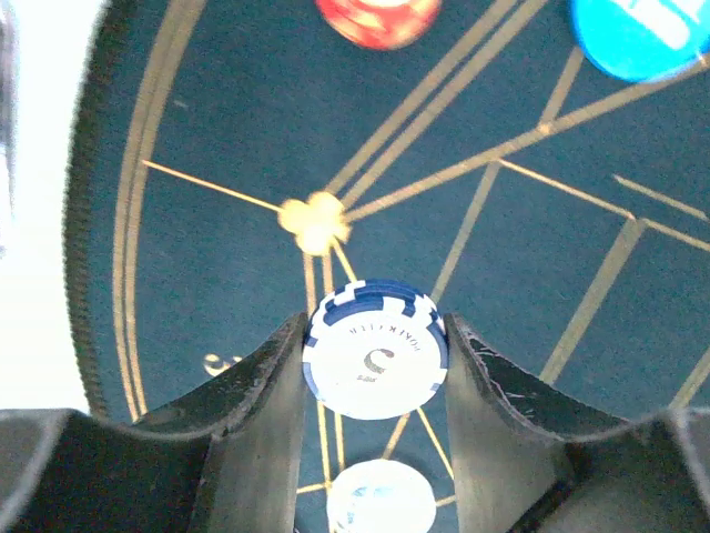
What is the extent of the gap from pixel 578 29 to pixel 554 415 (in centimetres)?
13.5

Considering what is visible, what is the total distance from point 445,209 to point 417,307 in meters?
0.06

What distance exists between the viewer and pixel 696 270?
0.594ft

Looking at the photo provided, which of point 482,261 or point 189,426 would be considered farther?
point 482,261

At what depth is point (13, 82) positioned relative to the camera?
0.544 ft

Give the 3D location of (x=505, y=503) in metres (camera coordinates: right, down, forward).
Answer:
(0.025, 0.040, 0.078)

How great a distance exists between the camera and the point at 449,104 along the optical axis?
16.4cm

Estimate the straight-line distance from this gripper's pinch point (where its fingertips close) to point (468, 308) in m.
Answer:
0.06

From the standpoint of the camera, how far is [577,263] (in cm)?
18.2

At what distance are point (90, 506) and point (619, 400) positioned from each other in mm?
217

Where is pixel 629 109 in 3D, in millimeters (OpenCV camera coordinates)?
(97, -56, 161)

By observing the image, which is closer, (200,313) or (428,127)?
(428,127)

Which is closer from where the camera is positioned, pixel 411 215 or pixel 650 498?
pixel 650 498

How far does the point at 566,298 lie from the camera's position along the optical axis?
0.616ft

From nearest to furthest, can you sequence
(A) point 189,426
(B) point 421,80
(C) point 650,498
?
(C) point 650,498 < (A) point 189,426 < (B) point 421,80

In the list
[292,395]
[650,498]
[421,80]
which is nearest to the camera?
[650,498]

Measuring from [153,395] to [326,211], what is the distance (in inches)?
4.41

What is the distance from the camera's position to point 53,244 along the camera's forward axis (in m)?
0.19

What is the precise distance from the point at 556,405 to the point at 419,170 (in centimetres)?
11.3

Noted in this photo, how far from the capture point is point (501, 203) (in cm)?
17.5

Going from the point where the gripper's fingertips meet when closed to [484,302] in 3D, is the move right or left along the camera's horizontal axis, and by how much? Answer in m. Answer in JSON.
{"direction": "right", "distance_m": 0.044}

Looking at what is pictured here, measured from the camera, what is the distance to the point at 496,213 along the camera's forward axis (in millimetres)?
177

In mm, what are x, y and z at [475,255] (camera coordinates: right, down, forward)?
(47, -4, 183)

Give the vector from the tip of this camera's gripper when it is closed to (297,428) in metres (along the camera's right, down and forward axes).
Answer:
(-0.022, 0.022, -0.031)

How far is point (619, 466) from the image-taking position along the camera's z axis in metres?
0.04

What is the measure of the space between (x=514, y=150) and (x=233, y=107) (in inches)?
3.93

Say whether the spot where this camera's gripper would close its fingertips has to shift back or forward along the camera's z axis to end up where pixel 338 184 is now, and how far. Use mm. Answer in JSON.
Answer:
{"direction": "forward", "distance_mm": 26}
